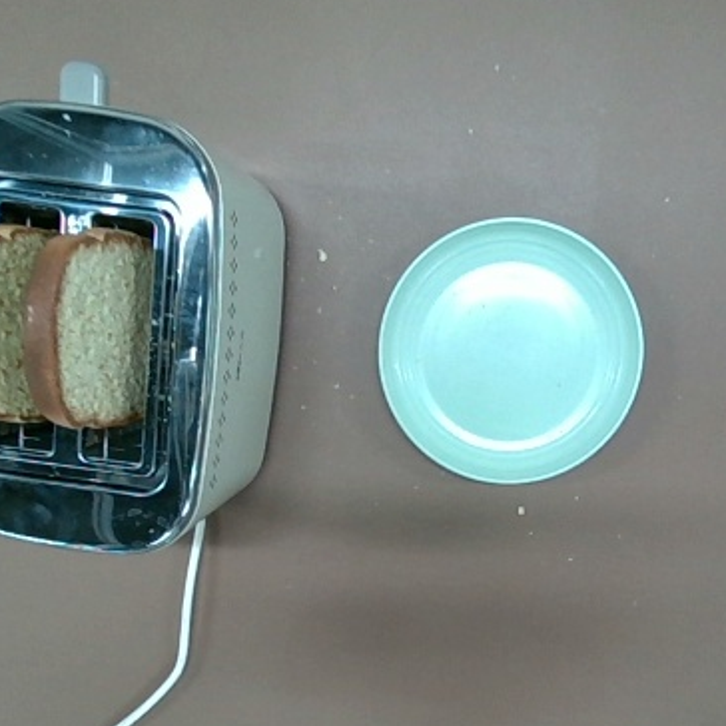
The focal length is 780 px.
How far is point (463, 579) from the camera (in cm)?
64.2
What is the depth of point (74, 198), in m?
0.416
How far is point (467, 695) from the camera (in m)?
0.662
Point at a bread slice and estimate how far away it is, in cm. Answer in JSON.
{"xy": [90, 296], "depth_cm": 40.0}
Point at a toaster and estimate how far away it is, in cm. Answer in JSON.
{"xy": [72, 164], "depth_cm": 41.2}
